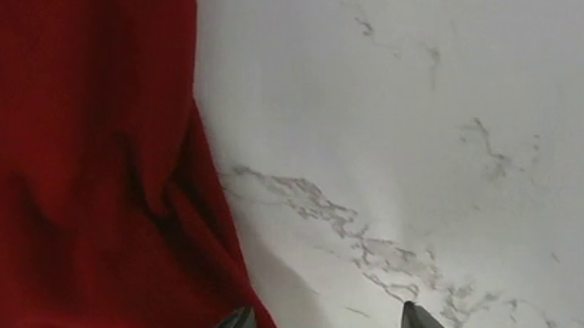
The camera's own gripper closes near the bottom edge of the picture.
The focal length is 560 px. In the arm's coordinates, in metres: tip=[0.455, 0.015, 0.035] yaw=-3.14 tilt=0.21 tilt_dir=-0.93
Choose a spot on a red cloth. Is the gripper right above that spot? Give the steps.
Red cloth: pixel (53, 247)
Going straight down, the gripper lands at: (336, 262)
Offset right in the picture: about -0.072 m
Offset up in the picture: about 0.016 m
Picture right, in the arm's axes = (cos(yaw), sin(yaw)) = (cos(-3.14), sin(-3.14)) = (-1.000, -0.002)
Picture up, in the arm's axes = (-sin(yaw), cos(yaw)) = (0.002, -1.000)
Move = offset right * picture right + offset up * picture up = -0.072 * (-1.000, -0.002) + 0.016 * (0.002, -1.000) = (0.072, -0.016) m
Target = tip + move = (0.455, 0.015) + (0.072, -0.016) = (0.527, -0.001) m
Length of the move = sqrt(0.072^2 + (-0.016)^2) = 0.074 m
Lined up (within 0.02 m)? 0.074 >= 0.02, so no
